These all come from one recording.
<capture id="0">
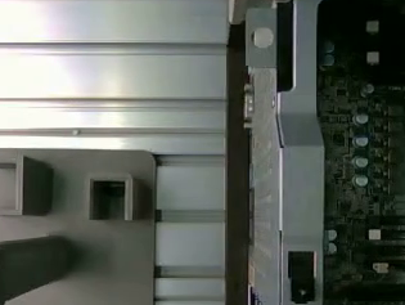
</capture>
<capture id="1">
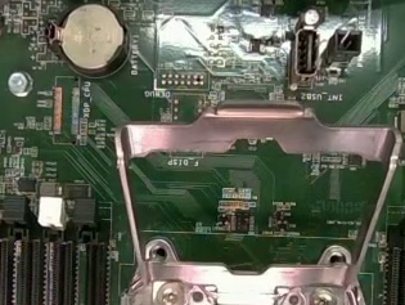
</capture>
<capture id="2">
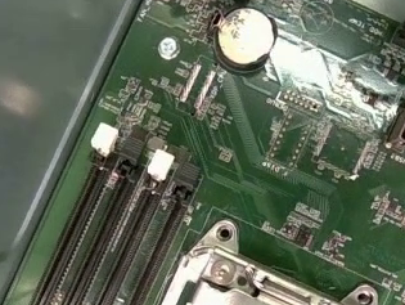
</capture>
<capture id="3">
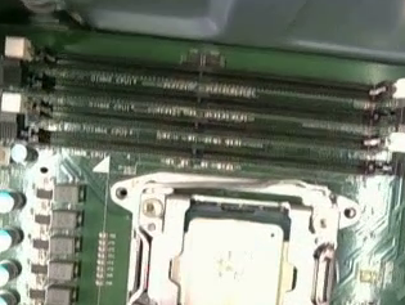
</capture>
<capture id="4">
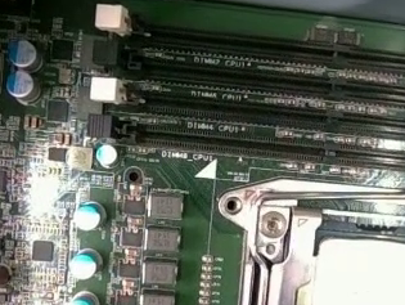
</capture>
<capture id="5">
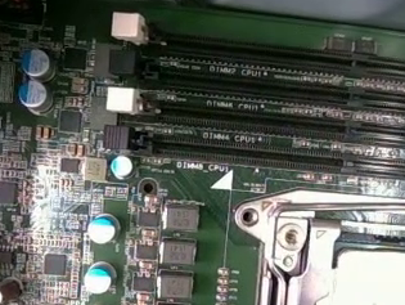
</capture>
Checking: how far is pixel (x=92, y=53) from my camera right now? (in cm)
16.3 centimeters
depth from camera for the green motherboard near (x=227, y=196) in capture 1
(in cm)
16.2 centimeters
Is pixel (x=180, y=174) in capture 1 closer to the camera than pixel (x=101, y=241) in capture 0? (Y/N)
Y
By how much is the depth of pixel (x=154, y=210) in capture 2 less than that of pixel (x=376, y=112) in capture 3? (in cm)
2.9 centimeters
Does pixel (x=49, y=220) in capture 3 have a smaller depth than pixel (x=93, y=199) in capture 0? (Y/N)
Y
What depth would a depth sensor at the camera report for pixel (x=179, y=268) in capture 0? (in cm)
35.6 centimeters
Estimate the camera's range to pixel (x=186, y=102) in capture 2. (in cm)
19.1 centimeters
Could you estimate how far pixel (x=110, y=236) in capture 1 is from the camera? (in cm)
16.1 centimeters
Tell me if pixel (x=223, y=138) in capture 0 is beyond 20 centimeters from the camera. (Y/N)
Y
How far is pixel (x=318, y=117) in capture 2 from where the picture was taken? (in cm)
19.0 centimeters
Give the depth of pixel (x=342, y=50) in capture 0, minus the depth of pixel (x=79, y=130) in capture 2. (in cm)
16.2 centimeters
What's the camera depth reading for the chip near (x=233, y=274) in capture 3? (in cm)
20.2 centimeters
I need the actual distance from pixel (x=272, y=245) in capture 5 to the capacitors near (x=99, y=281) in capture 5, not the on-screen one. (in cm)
5.4 centimeters
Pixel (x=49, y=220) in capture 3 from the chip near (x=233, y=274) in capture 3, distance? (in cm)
7.8 centimeters
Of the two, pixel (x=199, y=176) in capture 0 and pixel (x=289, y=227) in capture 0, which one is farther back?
pixel (x=199, y=176) in capture 0
